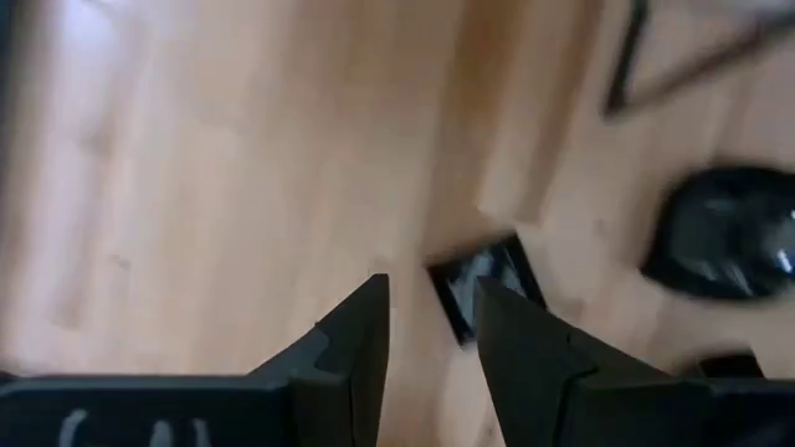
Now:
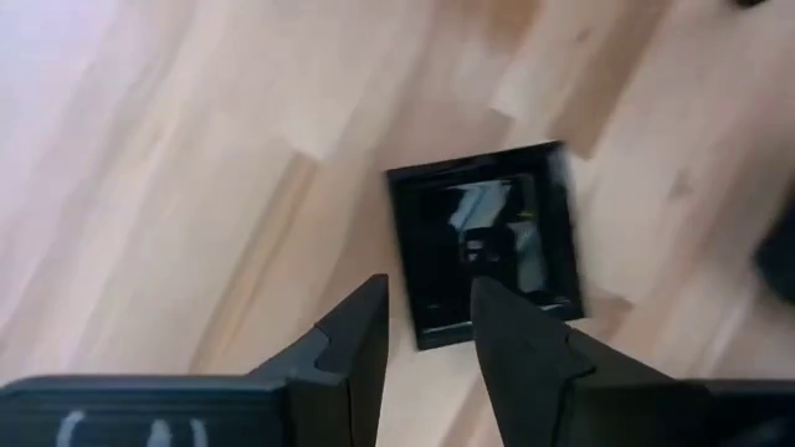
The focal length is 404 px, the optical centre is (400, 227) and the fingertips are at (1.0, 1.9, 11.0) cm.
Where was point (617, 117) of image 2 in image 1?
[551, 201]
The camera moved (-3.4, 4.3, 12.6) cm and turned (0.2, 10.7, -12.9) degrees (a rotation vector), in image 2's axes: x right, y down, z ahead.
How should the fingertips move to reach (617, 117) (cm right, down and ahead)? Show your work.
Same point in image 1: (551, 201)
Lens distortion: small
Without the rotation = (551, 201) rotated by (-0.2, -10.7, 12.9) degrees = (472, 228)
Disparity in x = 472 - 617 = -145 px
Pixels from centre = 472 - 400 = 72 px
Depth = (focal length * move right - pixels from centre * move ahead) / disparity = (404 * (-3.4) - 72 * 12.6) / (-145) = (-1373.6 - 907.2) / (-145) = -2280.8 / (-145) = 15.7 cm
Right of the camera = (x - centre x) * depth / focal length = (617 - 400) * 15.7 / 404 = 8.4 cm
Down from the camera = (y - centre y) * depth / focal length = (117 - 227) * 15.7 / 404 = -4.3 cm
Offset = (right, down, depth) - fingertips = (8.4, -4.3, 15.7) - (1.0, 1.9, 11.0) = (7.4, -6.2, 4.7) cm
Between the fingers? no
